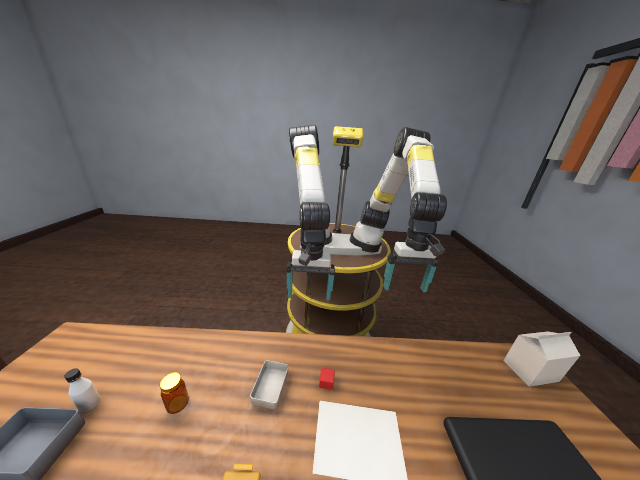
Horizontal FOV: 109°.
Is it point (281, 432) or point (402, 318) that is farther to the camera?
point (402, 318)

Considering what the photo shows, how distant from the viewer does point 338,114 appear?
3.196 meters

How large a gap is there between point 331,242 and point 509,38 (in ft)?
12.442

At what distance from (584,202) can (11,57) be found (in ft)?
20.328

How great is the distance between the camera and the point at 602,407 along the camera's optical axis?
145.5 centimetres

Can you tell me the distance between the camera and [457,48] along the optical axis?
2.888 metres

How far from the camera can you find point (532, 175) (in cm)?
260.7

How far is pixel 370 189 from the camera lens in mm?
3644

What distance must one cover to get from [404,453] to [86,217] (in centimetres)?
487.3

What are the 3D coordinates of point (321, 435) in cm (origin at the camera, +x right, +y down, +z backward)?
(0.4, 50.9, -59.6)

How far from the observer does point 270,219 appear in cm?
385.5

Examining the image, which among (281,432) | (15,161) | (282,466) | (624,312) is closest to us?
(282,466)

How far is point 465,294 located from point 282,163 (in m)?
2.930

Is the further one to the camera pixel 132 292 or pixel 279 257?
pixel 279 257

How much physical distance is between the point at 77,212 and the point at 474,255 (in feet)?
19.389

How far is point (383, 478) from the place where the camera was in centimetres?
52.9

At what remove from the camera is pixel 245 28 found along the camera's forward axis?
110.25 inches

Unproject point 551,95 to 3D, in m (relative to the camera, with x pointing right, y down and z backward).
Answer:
(2.473, -1.543, -2.447)

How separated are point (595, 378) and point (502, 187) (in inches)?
87.27

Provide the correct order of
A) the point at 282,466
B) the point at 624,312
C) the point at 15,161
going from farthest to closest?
the point at 15,161 > the point at 624,312 > the point at 282,466

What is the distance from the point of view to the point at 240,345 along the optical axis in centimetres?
82.8

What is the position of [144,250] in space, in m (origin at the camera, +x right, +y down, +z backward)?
(-2.151, 0.129, -2.807)

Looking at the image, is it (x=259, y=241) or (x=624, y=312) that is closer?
(x=624, y=312)
